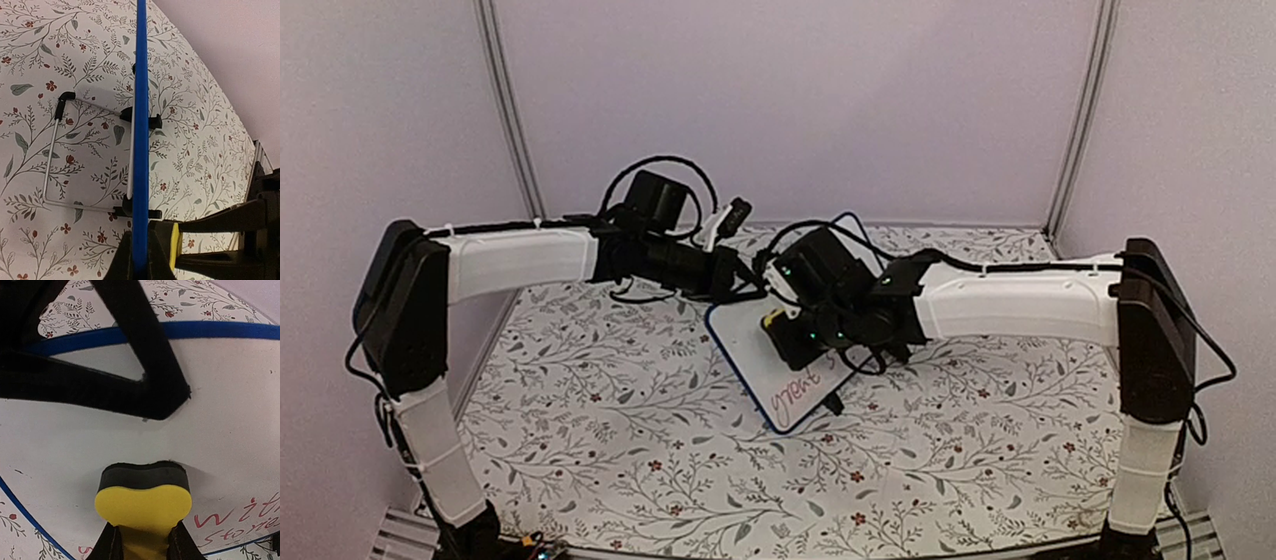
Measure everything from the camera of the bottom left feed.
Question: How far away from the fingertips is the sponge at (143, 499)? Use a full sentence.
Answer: The sponge at (143, 499) sits 32 mm from the gripper's fingertips.

